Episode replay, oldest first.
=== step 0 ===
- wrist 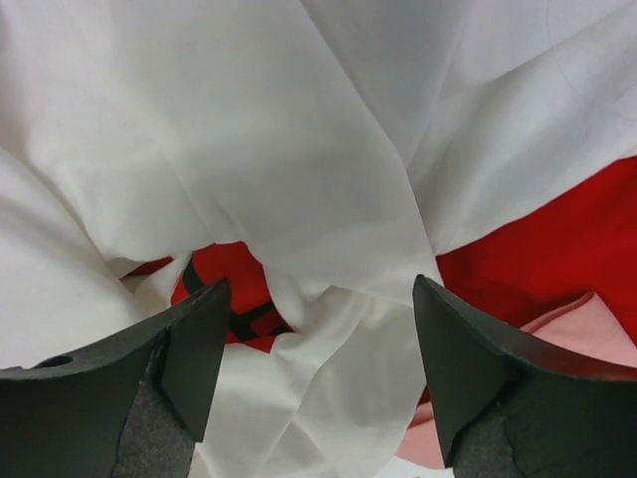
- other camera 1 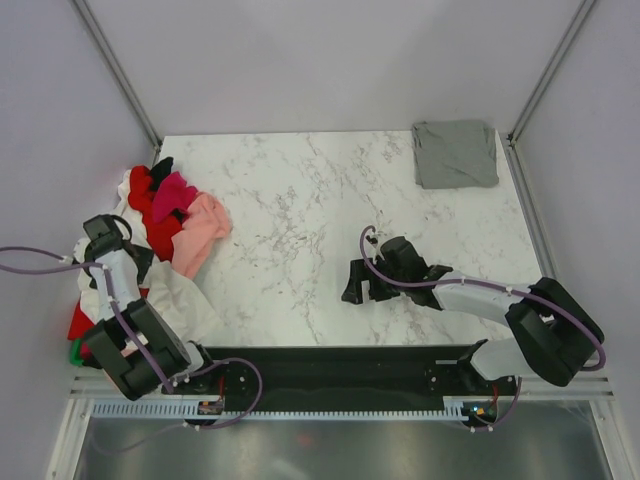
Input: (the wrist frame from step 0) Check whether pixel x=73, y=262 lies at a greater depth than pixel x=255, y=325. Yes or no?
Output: no
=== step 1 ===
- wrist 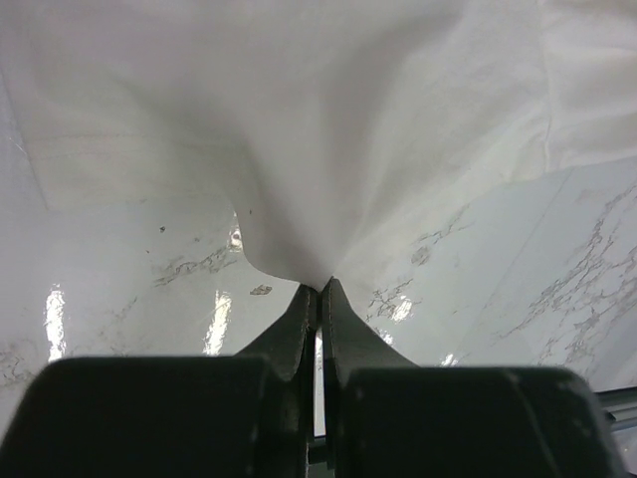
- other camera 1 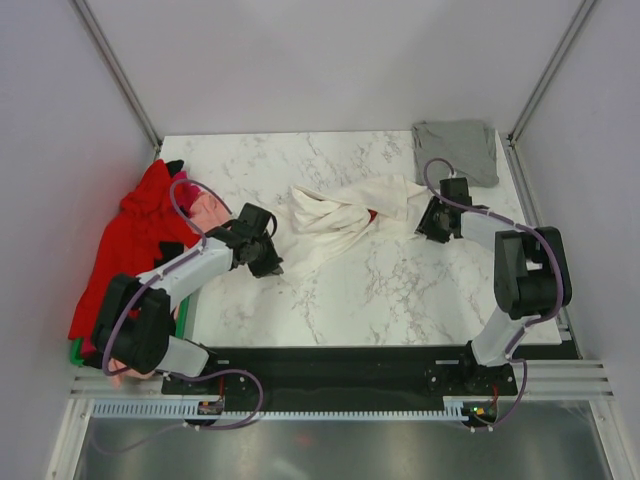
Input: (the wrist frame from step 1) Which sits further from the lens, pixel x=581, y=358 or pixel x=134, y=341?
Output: pixel x=581, y=358
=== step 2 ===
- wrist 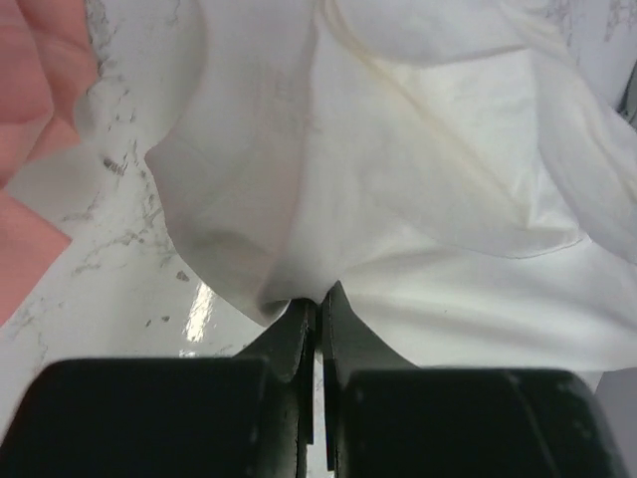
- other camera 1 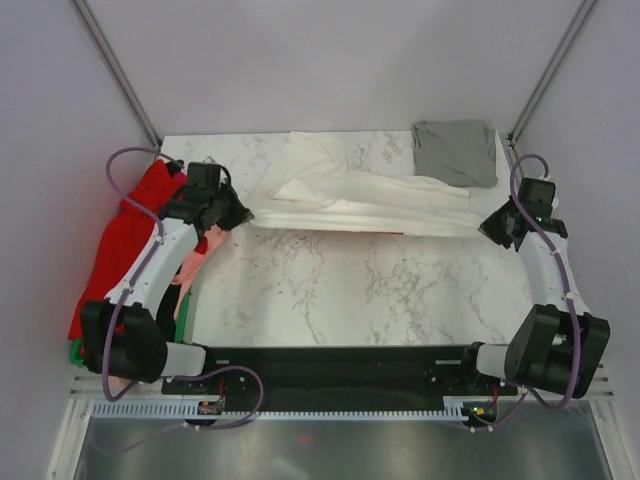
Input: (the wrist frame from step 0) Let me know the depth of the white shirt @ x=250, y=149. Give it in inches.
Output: about 5.6 in
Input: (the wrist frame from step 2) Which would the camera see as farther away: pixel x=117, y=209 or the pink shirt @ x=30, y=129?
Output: pixel x=117, y=209
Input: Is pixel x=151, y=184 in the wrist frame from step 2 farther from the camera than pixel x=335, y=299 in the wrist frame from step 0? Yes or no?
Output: yes
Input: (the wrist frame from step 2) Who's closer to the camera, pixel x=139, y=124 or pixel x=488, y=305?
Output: pixel x=139, y=124
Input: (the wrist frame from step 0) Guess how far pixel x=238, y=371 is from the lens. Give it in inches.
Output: about 6.5 in
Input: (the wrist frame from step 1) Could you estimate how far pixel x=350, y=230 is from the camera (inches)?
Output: about 7.7 in
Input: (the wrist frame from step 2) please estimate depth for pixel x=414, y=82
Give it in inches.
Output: about 12.1 in
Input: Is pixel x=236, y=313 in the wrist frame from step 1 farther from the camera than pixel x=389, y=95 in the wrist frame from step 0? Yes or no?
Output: yes
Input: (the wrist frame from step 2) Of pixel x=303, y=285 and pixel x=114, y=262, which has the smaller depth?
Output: pixel x=303, y=285
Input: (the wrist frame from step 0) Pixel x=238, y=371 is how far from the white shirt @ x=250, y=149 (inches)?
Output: about 3.6 in
